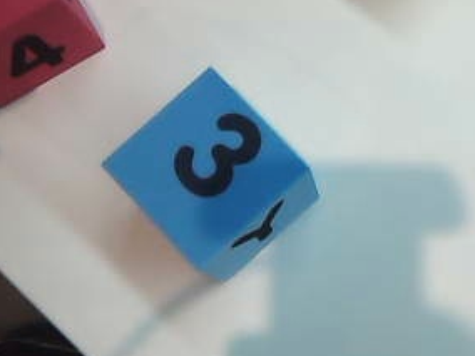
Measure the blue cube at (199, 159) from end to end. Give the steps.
Real span: about 6.2 cm
Opposite edges: (158, 114), (272, 239)
Span in pixels = sqrt((272 - 158)^2 + (239 - 114)^2) = 169 px
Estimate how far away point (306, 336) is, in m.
0.289
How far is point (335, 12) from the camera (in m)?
0.309
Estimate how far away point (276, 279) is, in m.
0.294
